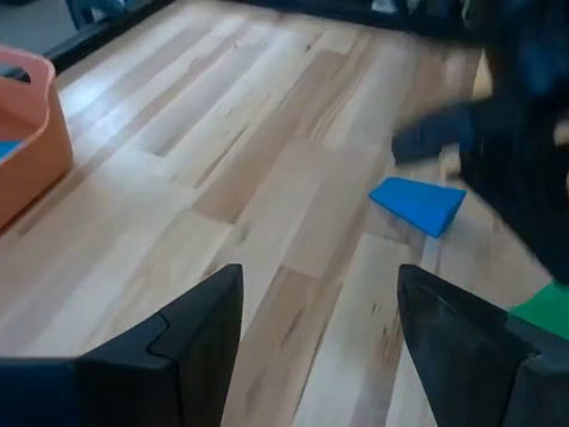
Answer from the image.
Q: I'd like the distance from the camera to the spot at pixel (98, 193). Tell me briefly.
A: Estimated at 29.9 centimeters.
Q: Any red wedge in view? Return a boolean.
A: false
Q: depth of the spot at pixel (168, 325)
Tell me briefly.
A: The camera is 6.9 centimeters from the spot at pixel (168, 325).
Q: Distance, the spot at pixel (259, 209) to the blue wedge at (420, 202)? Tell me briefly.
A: Close to 11.7 centimeters.
